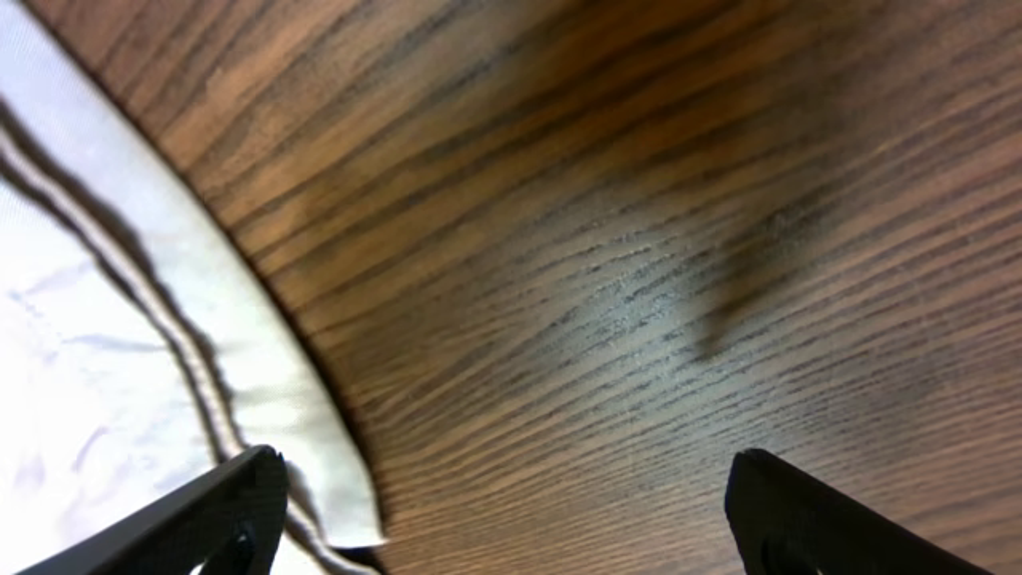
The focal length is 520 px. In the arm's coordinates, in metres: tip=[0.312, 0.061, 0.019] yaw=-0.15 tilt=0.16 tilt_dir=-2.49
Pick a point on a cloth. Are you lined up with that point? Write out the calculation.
Cloth: at (144, 328)
Where the gripper would land: (520, 372)
Error right in the image ≈ -0.094 m
Error up in the image ≈ 0.003 m
Image right, in the arm's axes = (cos(yaw), sin(yaw)) = (cos(-0.15), sin(-0.15)) = (0.989, -0.149)
Image up, in the arm's axes = (-sin(yaw), cos(yaw)) = (0.149, 0.989)
Move = error right · image right + error up · image up = -0.094 · (0.989, -0.149) + 0.003 · (0.149, 0.989) = (-0.093, 0.017) m
New position = tip + move = (0.312, 0.061) + (-0.093, 0.017) = (0.219, 0.078) m
Distance to move = √((-0.093)² + 0.017²) = 0.095 m
Lined up (within 0.02 m)? 0.095 ≥ 0.02, so no
